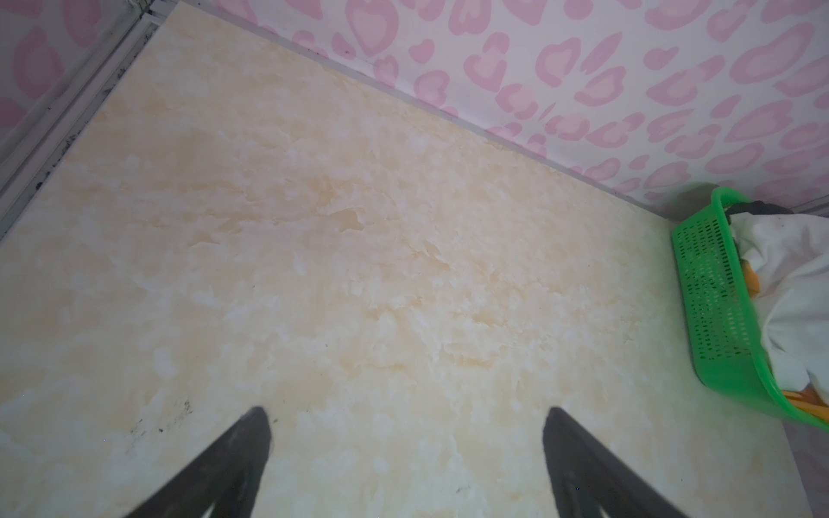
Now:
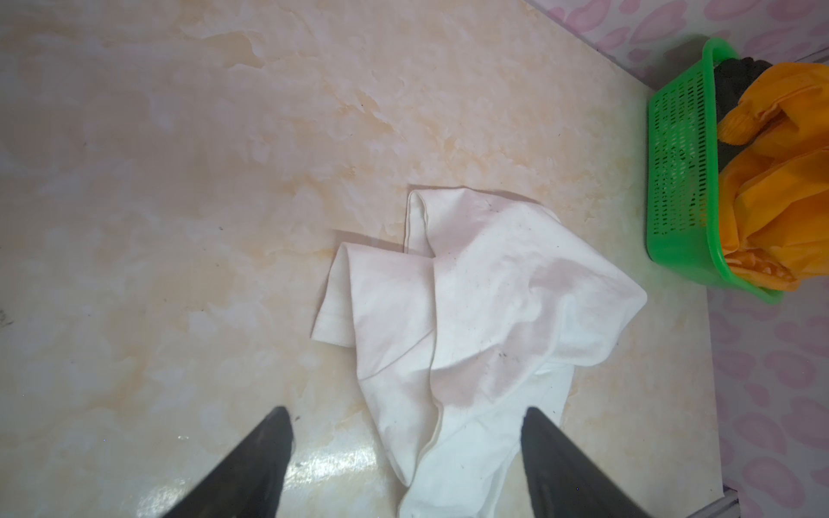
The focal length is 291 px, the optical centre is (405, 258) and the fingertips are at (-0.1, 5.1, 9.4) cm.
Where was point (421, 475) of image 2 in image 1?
out of view
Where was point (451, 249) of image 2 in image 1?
[499, 366]
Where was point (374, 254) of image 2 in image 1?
[435, 369]
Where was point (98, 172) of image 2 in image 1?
[258, 304]
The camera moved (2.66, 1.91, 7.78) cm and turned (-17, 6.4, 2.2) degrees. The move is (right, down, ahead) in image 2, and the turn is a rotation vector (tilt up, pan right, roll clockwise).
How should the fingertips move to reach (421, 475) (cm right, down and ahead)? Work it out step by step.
Same point in image 1: out of view, so can't triangulate
Estimated depth ≈ 22.2 cm
Right of the camera ≈ 1.3 cm
Down from the camera ≈ 15.5 cm
From the fingertips = (right, down, depth) - fingertips = (1.3, 15.5, 22.2) - (-0.1, 5.1, 9.4) = (1.4, 10.4, 12.8) cm
Would closing now pinch that exact spot? no
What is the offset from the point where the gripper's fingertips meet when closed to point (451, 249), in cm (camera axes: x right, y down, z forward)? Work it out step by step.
Same point in image 1: (499, 366)
Lens distortion: small, but non-square pixels can throw off triangulation
Estimated depth ≈ 28.0 cm
Right of the camera = (x - centre x) * depth / focal length = (451 - 405) * 28.0 / 291 = 4.4 cm
Down from the camera = (y - centre y) * depth / focal length = (249 - 258) * 28.0 / 291 = -0.9 cm
From the fingertips = (right, down, depth) - fingertips = (4.4, -0.9, 28.0) - (-0.1, 5.1, 9.4) = (4.5, -6.0, 18.6) cm
Would closing now pinch that exact spot? no
